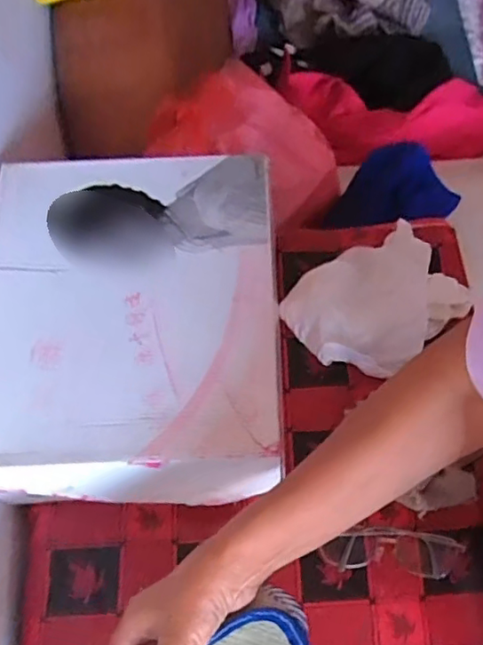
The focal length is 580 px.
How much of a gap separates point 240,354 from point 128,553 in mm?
194

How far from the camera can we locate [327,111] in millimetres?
1199

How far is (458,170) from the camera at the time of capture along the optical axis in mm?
929

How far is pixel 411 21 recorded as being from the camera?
1.388 meters

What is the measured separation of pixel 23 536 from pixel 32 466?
0.356 ft

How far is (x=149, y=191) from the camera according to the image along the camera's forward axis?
57.8 centimetres

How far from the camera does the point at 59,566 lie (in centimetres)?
49.2

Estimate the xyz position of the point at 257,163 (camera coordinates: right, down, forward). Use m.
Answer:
(0.018, -0.137, 0.582)

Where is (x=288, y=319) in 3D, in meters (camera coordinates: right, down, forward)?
(0.047, 0.001, 0.586)

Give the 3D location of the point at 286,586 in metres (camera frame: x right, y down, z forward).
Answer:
(0.037, 0.222, 0.456)

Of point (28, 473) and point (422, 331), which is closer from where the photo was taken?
point (28, 473)

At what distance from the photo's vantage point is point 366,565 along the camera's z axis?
459 millimetres

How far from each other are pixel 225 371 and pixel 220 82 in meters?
0.347

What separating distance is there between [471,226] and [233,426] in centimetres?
54.1

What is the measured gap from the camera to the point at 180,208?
1.850ft

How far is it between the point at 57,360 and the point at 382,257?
0.326 metres

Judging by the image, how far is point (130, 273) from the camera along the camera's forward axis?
539mm

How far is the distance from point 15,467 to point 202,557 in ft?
0.567

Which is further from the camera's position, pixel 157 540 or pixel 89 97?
pixel 89 97

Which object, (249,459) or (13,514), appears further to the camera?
(13,514)

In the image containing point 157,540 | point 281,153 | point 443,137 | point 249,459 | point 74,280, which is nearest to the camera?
point 249,459

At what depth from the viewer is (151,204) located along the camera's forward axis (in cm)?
57.2

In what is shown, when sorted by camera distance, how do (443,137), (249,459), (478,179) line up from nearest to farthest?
(249,459)
(478,179)
(443,137)
